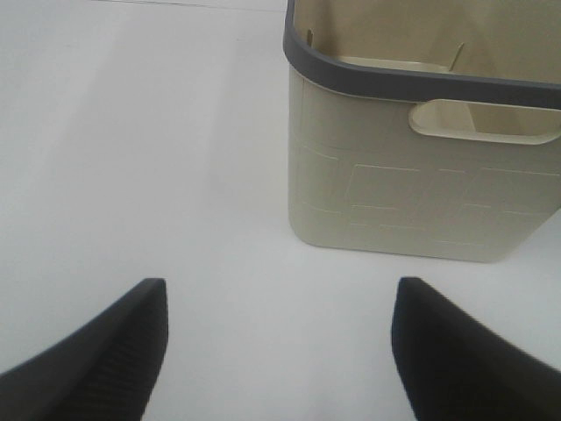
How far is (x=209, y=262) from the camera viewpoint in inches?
15.78

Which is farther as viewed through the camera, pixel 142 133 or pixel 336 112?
pixel 142 133

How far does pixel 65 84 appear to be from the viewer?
1.762 ft

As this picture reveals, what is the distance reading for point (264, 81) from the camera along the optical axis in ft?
1.871

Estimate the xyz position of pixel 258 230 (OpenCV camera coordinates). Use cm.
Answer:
(-2.2, 3.4, 42.6)

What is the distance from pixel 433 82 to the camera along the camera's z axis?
0.242 metres

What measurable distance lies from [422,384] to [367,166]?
8.49 inches

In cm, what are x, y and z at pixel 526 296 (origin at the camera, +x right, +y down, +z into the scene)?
(22.2, 9.2, 39.9)

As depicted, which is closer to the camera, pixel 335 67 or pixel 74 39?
pixel 335 67

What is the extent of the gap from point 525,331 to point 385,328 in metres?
0.121

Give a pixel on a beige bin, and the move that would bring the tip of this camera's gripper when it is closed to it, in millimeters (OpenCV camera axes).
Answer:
(421, 194), offset (104, -32, 206)

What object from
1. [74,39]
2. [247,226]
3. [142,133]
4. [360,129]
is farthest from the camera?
[74,39]

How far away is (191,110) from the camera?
525mm

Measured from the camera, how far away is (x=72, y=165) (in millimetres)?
460

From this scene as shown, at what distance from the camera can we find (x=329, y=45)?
23.63 inches

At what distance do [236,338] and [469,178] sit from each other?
21.8cm

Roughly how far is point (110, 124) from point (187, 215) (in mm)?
158

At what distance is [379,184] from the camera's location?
0.322 metres
